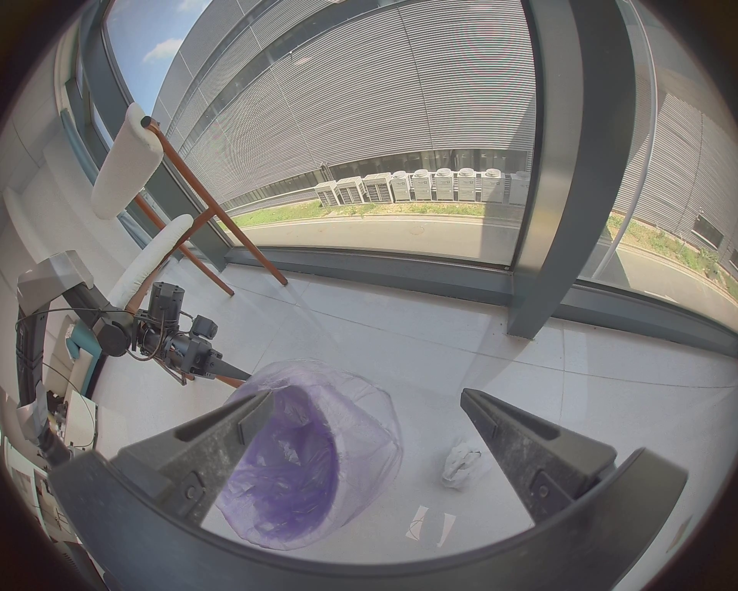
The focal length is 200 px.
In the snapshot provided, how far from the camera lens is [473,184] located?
1.102 ft

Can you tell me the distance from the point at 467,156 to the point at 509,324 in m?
0.361

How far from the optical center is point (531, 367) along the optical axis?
1.115 ft

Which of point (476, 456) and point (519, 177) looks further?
point (519, 177)

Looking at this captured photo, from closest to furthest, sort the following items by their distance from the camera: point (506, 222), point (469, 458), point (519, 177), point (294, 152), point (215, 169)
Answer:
point (469, 458) < point (519, 177) < point (506, 222) < point (294, 152) < point (215, 169)

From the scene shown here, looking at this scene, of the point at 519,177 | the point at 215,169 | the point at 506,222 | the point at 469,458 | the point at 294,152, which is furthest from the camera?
the point at 215,169

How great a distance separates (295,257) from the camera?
2.488ft

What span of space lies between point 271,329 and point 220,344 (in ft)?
0.897

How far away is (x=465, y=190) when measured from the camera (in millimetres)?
355

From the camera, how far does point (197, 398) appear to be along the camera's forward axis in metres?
0.550

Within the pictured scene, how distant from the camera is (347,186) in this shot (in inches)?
18.61

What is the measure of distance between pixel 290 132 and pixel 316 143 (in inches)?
3.14

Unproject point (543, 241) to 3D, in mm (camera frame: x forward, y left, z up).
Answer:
(234, -265, 82)

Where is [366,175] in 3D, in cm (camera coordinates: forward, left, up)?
(42.5, 0.4, 28.3)

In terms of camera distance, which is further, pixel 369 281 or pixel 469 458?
pixel 369 281

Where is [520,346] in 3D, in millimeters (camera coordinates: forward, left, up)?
(374, -344, -112)

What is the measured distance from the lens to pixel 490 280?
0.440 metres

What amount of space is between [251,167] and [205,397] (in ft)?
2.624

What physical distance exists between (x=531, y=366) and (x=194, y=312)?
4.770 feet

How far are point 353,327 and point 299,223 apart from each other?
1.376ft

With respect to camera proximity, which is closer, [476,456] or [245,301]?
[476,456]

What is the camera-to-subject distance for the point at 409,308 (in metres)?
0.525

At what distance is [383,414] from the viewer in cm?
38.3
